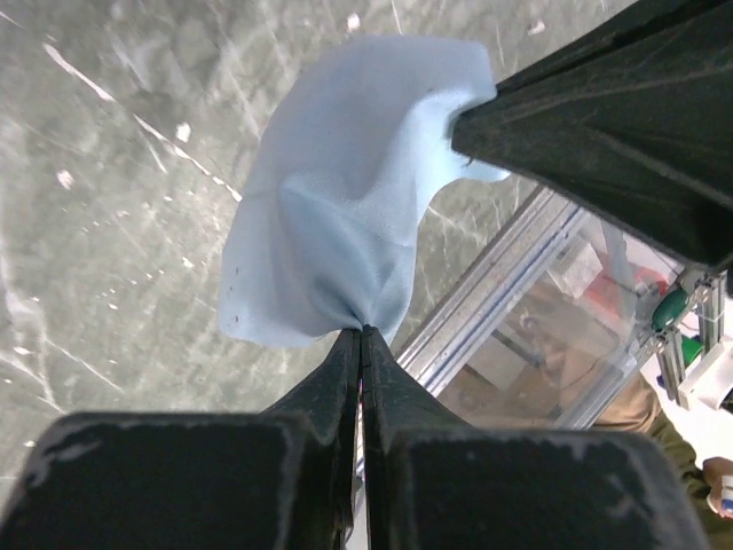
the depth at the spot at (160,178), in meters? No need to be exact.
I'd say 0.23 meters.

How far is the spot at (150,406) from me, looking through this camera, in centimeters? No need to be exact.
The camera is 30 centimeters from the spot at (150,406).

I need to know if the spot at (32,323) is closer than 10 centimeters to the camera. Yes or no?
No.

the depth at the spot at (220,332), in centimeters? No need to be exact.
30 centimeters from the camera.

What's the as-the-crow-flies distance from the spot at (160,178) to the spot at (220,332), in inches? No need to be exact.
Roughly 4 inches in a straight line.

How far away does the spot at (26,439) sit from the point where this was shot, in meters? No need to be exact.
The depth is 0.26 meters.

